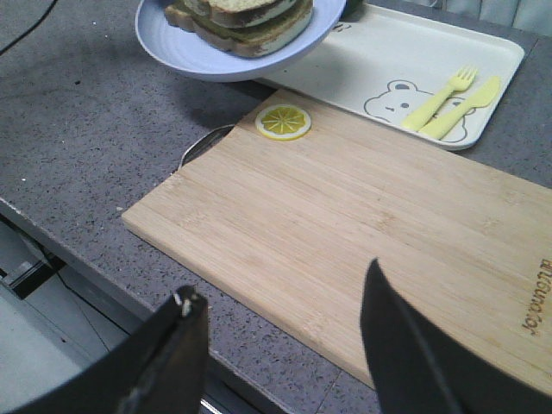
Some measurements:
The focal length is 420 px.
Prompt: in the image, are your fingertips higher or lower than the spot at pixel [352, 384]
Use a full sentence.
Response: In the image, the fingertips appear higher than the spot at pixel [352, 384].

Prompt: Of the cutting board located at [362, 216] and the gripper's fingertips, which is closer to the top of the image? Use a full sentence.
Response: The cutting board located at [362, 216] is nearer the top of the image than the gripper's fingertips.

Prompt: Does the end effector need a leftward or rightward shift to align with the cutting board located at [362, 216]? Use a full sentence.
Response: Measured against the claw, the cutting board located at [362, 216] lies right.

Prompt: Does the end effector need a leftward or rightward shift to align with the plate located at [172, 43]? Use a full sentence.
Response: Measured against the claw, the plate located at [172, 43] lies left.

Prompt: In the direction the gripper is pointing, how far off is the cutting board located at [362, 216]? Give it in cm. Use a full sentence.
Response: Projected onto the approach axis, the distance from the fingertips to the cutting board located at [362, 216] comes to 23 cm.

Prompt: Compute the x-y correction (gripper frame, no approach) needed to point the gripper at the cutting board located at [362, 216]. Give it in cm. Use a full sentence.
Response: In the tool frame, pointing the fingers straight at the cutting board located at [362, 216] calls for a shift of 7 cm right and 7 cm down.

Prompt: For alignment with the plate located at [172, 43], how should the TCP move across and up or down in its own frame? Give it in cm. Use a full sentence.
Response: To line the gripper up with the plate located at [172, 43] in its own frame, it should move 12 cm left and 6 cm up.

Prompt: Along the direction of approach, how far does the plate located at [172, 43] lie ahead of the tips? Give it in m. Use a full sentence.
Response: To be level with the plate located at [172, 43], the gripper must still advance 0.39 m.

